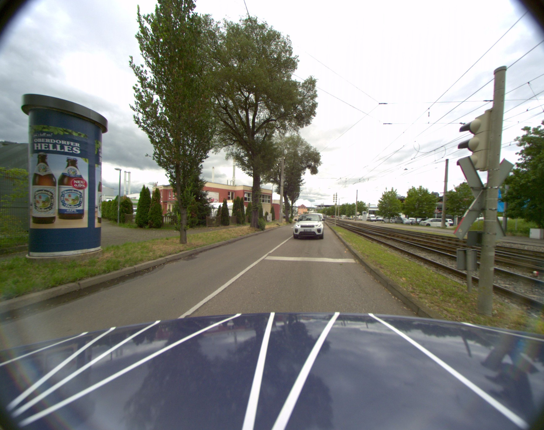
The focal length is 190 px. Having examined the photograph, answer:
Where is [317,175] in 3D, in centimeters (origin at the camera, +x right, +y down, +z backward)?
(783, -741, -3392)

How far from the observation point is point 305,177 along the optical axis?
3712 cm

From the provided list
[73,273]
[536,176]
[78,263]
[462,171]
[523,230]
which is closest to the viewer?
[462,171]

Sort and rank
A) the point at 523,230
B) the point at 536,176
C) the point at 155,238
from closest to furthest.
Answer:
the point at 155,238 < the point at 536,176 < the point at 523,230

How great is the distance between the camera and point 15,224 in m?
8.12

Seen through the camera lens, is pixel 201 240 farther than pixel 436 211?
No

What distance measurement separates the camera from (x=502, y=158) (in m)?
2.56

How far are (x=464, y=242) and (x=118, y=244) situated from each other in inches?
475

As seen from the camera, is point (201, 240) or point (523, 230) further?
point (523, 230)

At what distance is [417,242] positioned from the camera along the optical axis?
13105 mm

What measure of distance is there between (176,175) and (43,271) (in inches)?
188

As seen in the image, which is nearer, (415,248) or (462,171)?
(462,171)

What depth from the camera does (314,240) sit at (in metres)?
11.9

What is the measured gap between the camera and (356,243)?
9.81m

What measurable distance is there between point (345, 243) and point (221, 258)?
6097 mm

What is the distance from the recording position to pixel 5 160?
311 inches

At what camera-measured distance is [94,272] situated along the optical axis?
16.0 feet

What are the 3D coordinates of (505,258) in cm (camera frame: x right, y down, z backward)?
(1000, 177, -820)

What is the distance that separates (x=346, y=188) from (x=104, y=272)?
31.2 meters

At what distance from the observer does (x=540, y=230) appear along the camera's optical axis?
1819cm

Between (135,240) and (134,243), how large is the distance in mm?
769

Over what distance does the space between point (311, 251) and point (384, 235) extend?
11.8m

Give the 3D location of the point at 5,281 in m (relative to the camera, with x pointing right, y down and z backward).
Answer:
(-5.63, 1.35, -4.02)
